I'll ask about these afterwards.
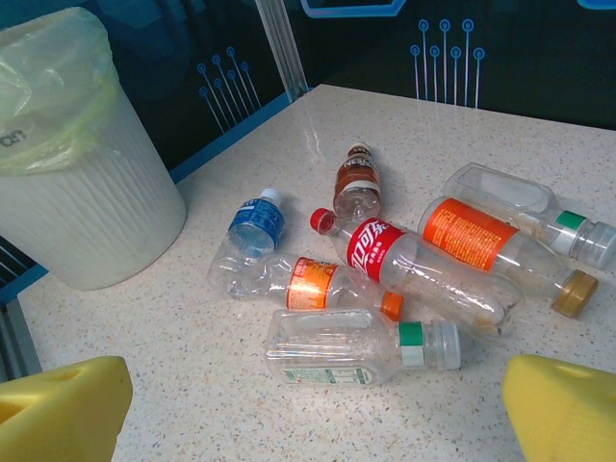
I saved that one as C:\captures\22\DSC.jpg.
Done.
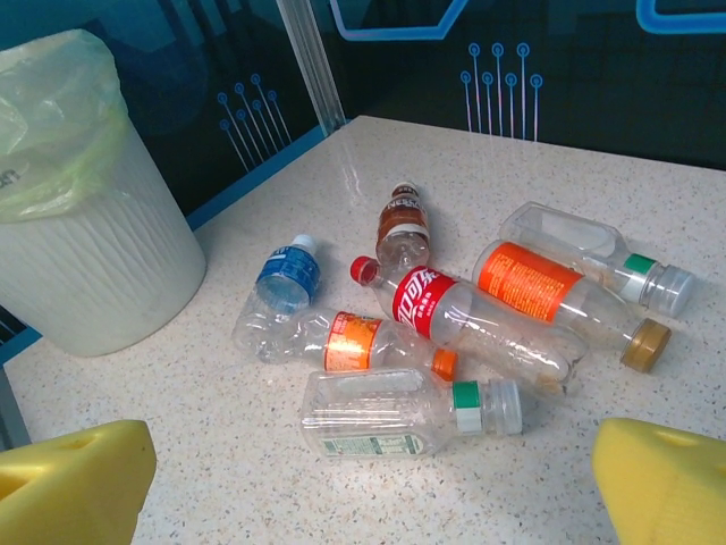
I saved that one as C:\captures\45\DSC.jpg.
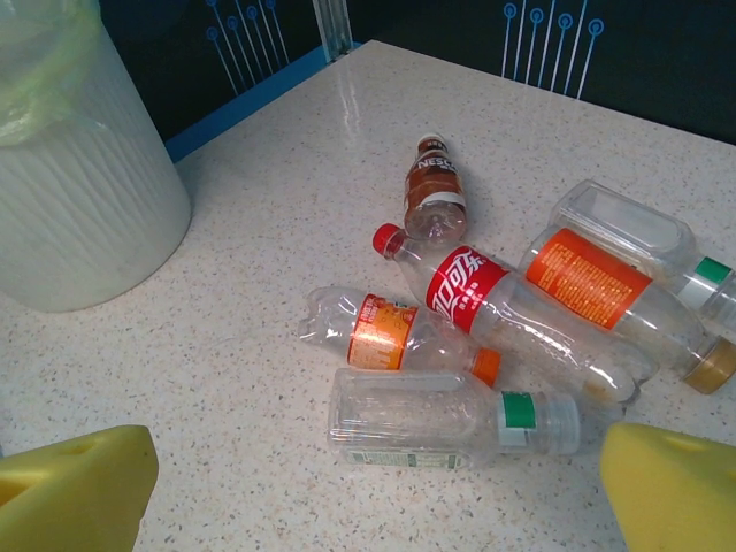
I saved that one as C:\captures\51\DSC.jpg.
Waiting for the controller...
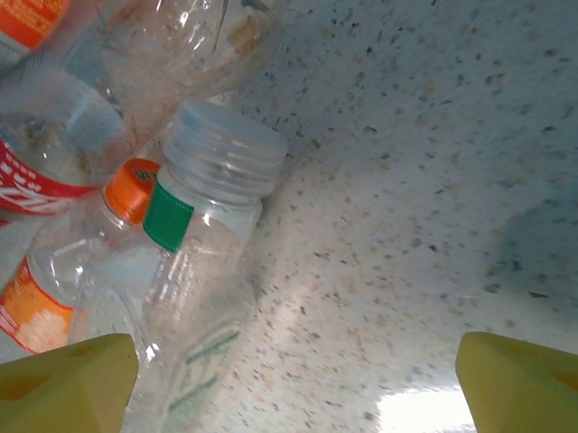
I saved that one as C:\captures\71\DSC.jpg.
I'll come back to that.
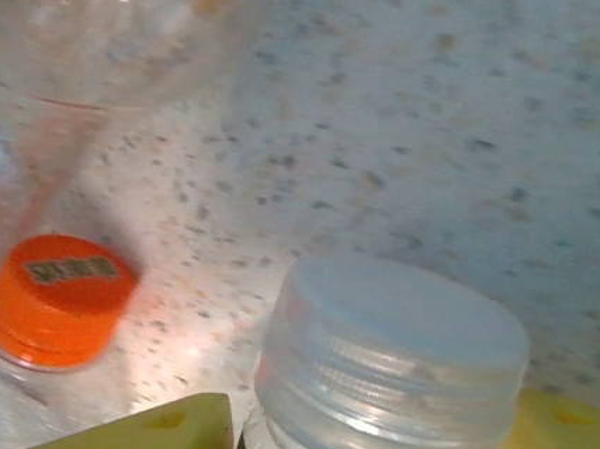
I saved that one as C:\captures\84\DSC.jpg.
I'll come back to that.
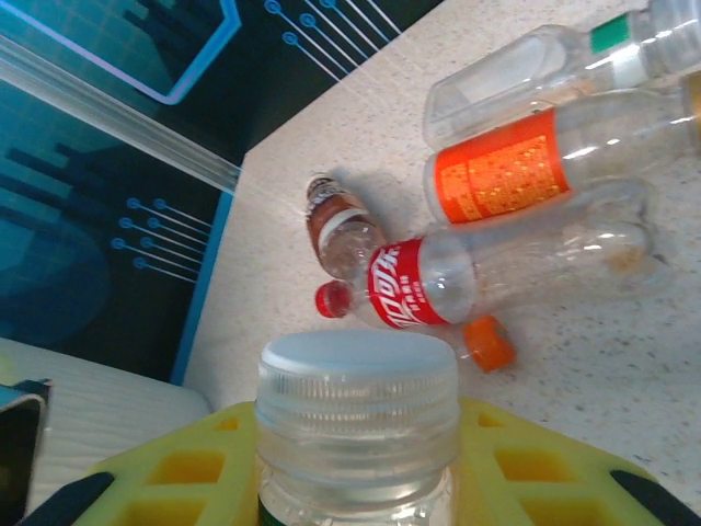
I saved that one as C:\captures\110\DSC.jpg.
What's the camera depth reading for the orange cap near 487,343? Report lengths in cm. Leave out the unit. 23.9
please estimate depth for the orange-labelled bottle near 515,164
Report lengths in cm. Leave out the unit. 23.8
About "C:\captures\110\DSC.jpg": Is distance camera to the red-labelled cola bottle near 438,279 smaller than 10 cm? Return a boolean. false
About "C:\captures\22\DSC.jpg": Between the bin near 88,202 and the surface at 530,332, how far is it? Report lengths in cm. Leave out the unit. 49.2
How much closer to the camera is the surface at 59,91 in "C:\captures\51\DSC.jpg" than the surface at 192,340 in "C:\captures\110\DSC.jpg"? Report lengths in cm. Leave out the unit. 34.8
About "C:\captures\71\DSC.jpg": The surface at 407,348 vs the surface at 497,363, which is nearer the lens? surface at 497,363
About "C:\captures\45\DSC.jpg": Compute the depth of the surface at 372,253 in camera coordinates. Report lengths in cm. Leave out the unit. 54.3
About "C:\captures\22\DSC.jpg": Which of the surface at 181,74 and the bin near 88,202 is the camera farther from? surface at 181,74
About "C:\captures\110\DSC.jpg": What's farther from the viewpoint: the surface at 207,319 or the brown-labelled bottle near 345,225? surface at 207,319
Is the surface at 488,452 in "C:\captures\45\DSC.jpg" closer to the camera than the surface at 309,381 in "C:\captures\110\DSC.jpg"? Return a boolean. false
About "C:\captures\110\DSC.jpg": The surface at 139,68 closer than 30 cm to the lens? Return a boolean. false
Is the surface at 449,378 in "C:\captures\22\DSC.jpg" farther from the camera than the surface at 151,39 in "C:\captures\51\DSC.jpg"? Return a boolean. false
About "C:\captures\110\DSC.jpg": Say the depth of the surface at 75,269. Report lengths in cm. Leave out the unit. 61.8
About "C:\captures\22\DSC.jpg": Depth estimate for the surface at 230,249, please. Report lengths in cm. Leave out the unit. 42.8
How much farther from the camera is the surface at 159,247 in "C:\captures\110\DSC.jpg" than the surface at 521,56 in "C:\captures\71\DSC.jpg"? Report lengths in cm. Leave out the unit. 60.9
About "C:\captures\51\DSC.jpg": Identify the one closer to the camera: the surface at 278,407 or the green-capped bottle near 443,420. green-capped bottle near 443,420
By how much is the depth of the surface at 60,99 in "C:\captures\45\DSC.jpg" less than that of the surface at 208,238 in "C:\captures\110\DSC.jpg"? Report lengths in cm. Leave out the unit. 39.1
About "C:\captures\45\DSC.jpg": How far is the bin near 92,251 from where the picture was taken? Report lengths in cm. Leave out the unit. 45.3
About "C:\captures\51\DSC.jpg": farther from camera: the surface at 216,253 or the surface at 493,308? surface at 216,253
